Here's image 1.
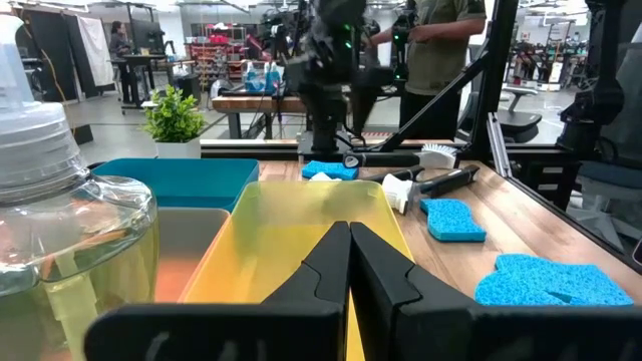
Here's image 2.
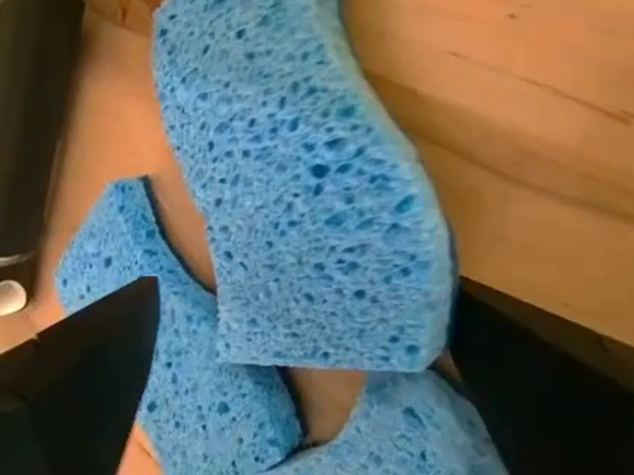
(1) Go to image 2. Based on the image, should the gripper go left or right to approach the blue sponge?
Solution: left
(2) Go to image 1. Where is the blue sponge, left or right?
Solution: right
